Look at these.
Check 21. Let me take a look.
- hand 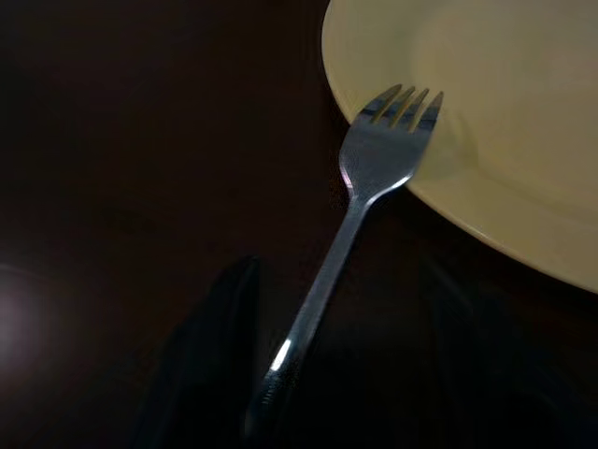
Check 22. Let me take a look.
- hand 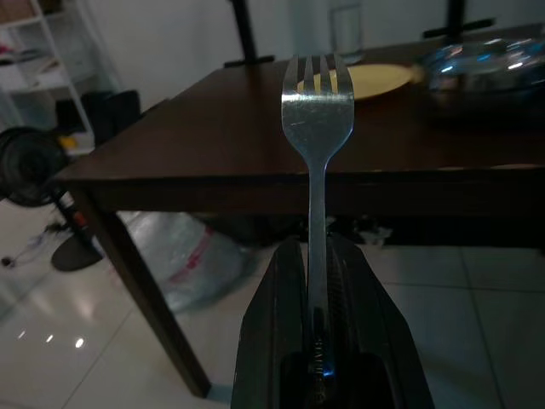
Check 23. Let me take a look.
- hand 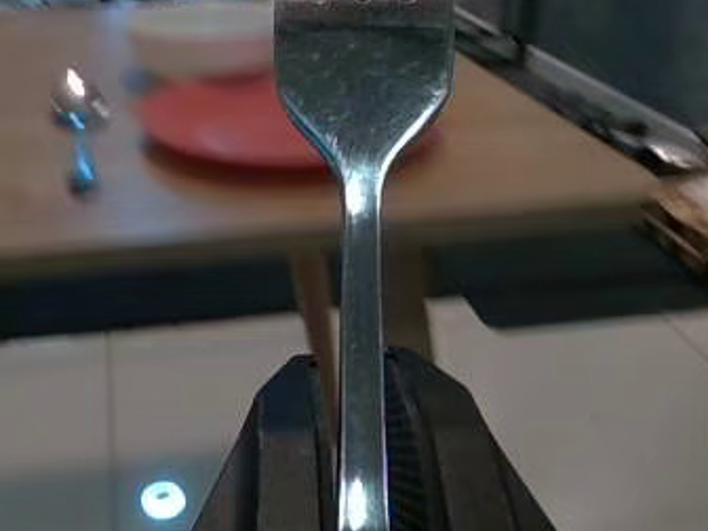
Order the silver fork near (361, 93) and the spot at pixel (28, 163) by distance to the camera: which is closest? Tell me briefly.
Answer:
Looks like the silver fork near (361, 93).
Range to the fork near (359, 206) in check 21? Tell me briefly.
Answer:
0.107 m.
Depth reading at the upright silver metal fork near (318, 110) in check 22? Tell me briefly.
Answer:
0.122 m, roughly.
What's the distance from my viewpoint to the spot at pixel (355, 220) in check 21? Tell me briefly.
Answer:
Looks like 0.106 m.
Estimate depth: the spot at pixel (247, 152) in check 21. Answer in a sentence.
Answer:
It's about 0.129 m away.
